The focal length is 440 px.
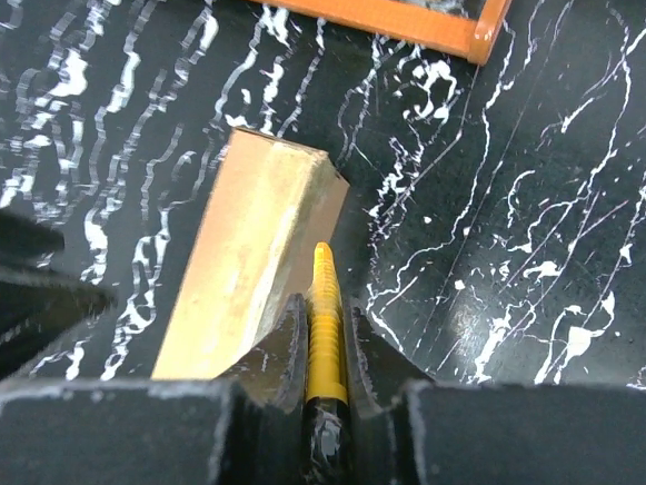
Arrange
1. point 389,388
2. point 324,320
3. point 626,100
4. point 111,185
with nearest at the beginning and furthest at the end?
point 389,388 → point 324,320 → point 626,100 → point 111,185

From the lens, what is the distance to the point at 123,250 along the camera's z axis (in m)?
0.35

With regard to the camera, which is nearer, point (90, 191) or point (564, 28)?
point (564, 28)

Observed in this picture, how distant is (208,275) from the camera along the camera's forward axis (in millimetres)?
233

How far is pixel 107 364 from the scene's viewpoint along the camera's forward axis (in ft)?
1.16

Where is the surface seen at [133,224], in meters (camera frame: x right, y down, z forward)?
(-0.152, -0.015, 0.354)

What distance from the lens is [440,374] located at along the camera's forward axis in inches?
11.30

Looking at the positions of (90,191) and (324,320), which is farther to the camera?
(90,191)

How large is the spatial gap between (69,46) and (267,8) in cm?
18.2

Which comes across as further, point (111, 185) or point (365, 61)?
point (111, 185)

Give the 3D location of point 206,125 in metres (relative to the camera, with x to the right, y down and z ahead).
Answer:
(-0.091, -0.091, 0.343)

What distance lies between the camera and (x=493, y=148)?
288 millimetres

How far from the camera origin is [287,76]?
329mm

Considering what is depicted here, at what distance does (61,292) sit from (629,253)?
1.046ft

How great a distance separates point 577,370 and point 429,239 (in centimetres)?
12.4

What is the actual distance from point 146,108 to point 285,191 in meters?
0.20

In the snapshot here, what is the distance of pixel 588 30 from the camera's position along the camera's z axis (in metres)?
0.28

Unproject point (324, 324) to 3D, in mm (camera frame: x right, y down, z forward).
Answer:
(0, 23, 122)

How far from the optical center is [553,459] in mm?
30

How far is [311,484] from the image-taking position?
0.08m

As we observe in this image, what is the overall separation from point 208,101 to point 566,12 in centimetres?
26.0

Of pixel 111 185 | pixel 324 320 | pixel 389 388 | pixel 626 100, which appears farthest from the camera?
pixel 111 185

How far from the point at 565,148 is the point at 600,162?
0.02 metres
